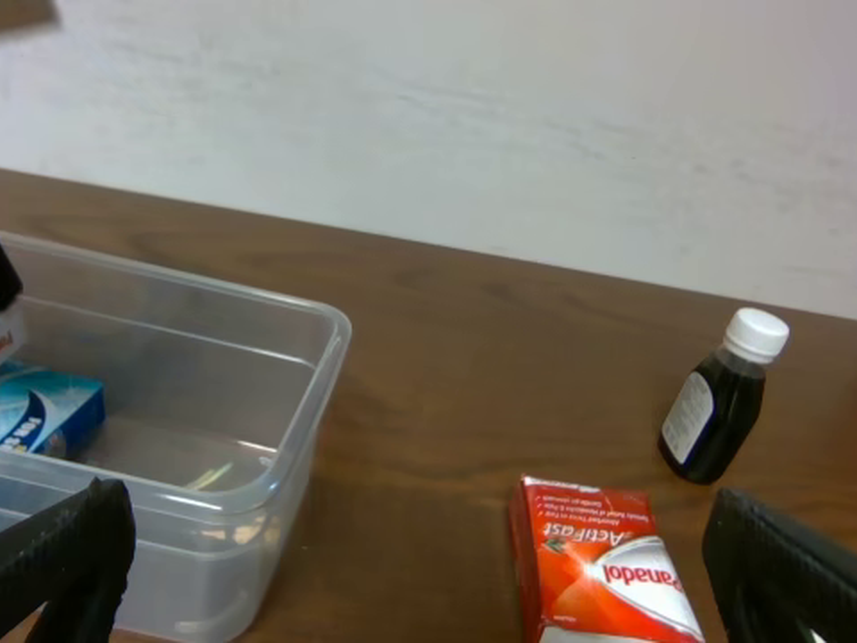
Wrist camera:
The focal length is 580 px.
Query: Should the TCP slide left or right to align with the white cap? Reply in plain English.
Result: Right.
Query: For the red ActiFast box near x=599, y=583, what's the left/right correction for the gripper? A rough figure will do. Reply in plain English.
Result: That's 77 mm to the right.
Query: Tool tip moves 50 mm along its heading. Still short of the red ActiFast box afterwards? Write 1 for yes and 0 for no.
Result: 1
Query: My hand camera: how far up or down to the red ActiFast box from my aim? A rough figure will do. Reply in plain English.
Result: 135 mm down in the tool frame.
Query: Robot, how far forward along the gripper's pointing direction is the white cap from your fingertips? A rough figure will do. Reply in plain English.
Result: Close to 224 mm.
